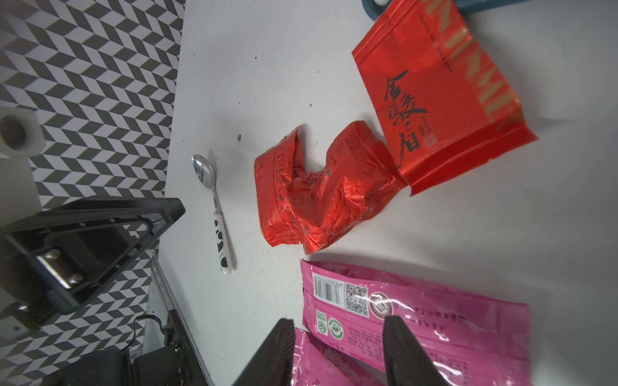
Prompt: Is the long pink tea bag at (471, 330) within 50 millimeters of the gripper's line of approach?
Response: No

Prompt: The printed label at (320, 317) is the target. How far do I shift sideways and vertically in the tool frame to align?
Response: Shift 1 centimeter to the left and 5 centimeters down.

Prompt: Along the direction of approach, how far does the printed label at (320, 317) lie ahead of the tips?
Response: 4 centimeters in the pointing direction.

